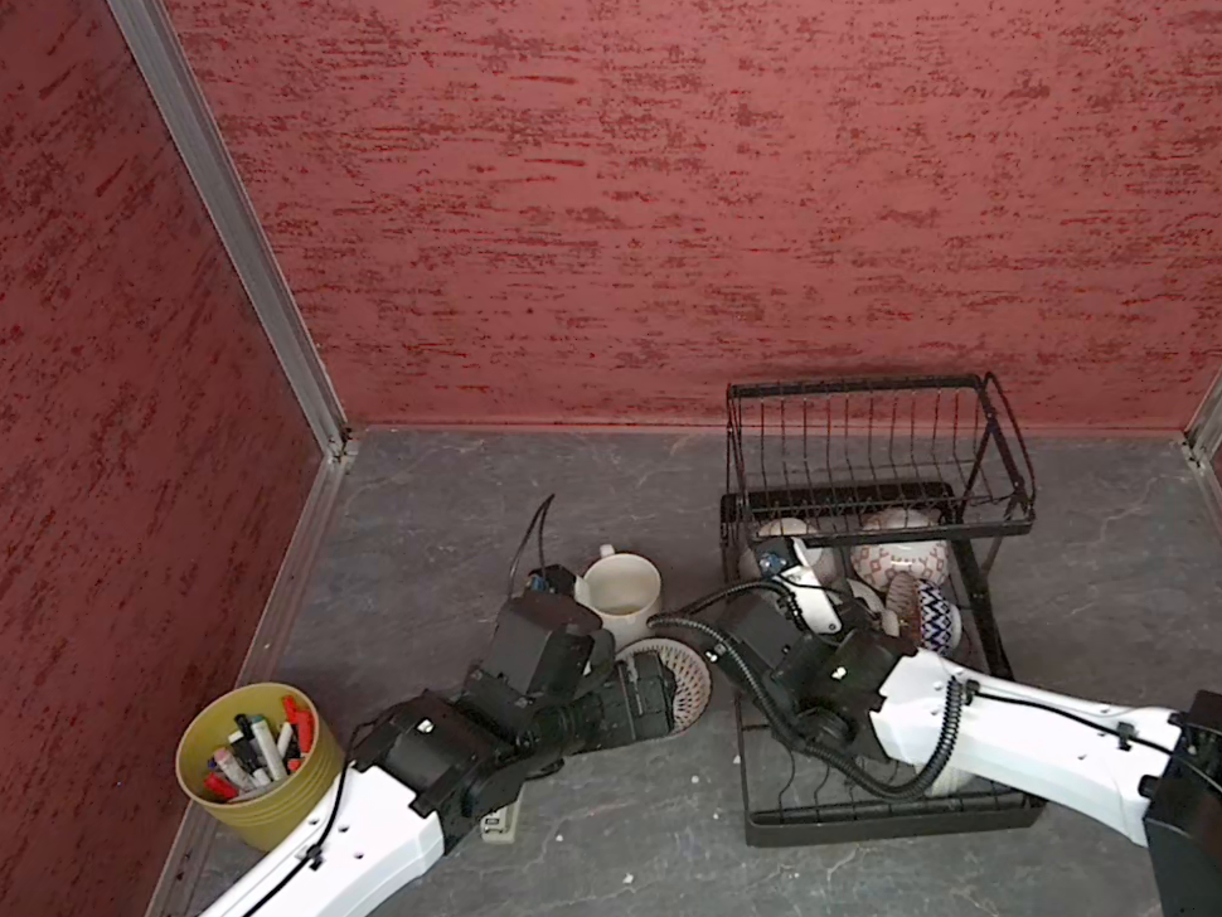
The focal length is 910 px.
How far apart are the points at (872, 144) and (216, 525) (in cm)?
81.6
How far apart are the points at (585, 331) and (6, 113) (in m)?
0.58
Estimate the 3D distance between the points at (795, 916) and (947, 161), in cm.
77.1
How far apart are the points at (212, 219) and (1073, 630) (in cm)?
106.3
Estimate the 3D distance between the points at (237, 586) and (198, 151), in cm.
46.9
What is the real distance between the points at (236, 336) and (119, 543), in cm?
30.7
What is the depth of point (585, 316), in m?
1.12
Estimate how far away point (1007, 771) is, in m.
0.55
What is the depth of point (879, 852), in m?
0.88
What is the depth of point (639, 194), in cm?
99.6
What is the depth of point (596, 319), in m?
1.13
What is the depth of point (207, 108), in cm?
93.0
